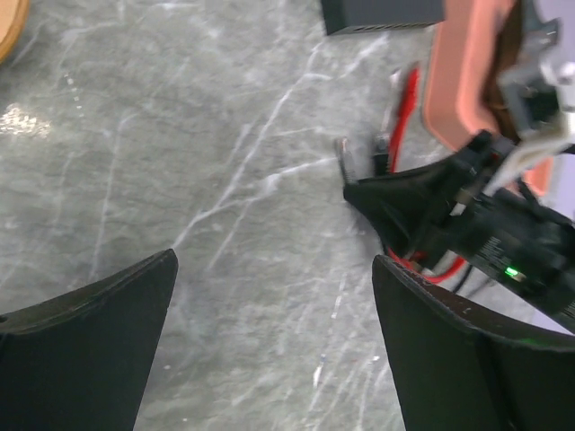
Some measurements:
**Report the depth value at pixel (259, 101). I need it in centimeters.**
25.9 cm from the camera.

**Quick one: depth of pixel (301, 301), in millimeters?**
It's roughly 302 mm from the lens.

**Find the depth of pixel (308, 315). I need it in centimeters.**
Its depth is about 30.9 cm.

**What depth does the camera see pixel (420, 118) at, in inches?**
That's 15.4 in.

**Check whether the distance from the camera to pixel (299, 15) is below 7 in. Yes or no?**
no

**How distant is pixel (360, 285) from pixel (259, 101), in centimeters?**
20.2 cm

